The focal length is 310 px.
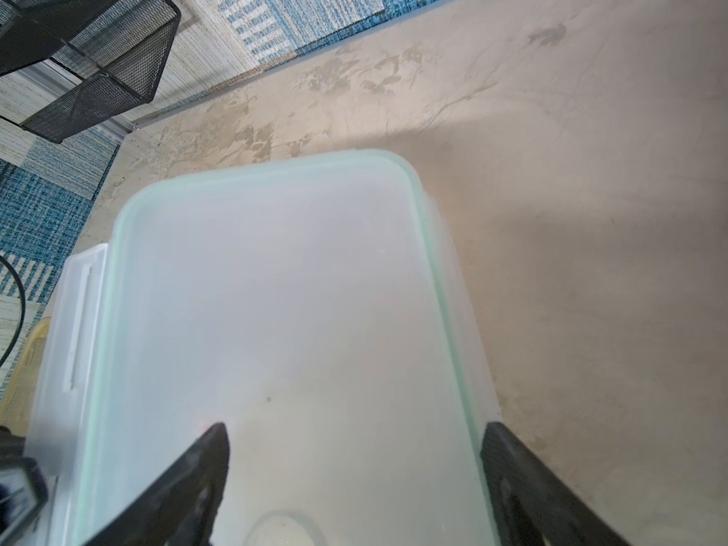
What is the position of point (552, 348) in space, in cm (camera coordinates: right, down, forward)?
(9.4, 3.5, 15.7)

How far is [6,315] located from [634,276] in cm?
87.6

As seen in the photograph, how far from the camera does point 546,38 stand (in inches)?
8.46

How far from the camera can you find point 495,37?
236 mm

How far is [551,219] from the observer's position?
0.176m

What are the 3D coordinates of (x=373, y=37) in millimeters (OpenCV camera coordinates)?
(9, -223, 310)

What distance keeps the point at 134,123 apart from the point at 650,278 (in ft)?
2.612

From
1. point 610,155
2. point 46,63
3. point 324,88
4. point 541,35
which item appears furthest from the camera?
point 46,63

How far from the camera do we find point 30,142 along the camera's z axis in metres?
0.552

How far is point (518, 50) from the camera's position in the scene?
0.730 feet

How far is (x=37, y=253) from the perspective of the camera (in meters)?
0.568

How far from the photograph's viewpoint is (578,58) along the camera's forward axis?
7.83 inches

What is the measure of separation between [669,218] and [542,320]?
73 mm

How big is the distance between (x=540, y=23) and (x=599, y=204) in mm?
142

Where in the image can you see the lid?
(274, 292)

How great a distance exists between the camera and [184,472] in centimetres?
7.2

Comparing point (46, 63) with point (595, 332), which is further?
point (46, 63)

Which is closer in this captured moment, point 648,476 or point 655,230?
point 648,476
